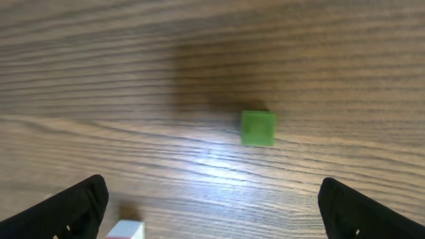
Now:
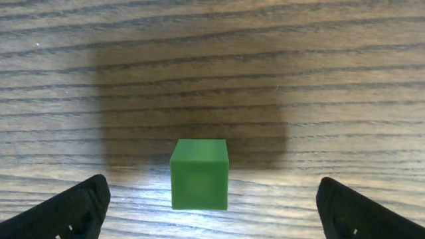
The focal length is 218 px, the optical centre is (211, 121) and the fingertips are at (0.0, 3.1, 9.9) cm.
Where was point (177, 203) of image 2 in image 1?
[245, 139]
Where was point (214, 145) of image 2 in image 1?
[264, 111]
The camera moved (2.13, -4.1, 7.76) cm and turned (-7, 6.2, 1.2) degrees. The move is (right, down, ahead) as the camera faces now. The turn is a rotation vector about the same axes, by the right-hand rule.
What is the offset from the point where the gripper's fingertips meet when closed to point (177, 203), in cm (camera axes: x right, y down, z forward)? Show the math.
Match in image 1: (245, 139)
Lens distortion: small
Corrected for the turn = (245, 139) rotated by (7, -6.2, -1.2) degrees = (221, 112)
Shift in y = 112 - 203 = -91 px
Pixels from centre = 112 - 121 = -9 px
Depth = (focal length * move down - pixels from centre * move ahead) / shift = (218 * (-4.1) - (-9) * 7.76) / (-91) = (-893.8 - (-69.84)) / (-91) = -823.96 / (-91) = 9.1 cm
Right of the camera = (x - centre x) * depth / focal length = (177 - 211) * 9.1 / 218 = -1.4 cm
Down from the camera = (y - centre y) * depth / focal length = (203 - 121) * 9.1 / 218 = 3.4 cm
Offset = (right, down, depth) - fingertips = (-1.4, 3.4, 9.1) - (0.0, 3.1, 9.9) = (-1.4, 0.3, -0.8) cm
Between the fingers? yes
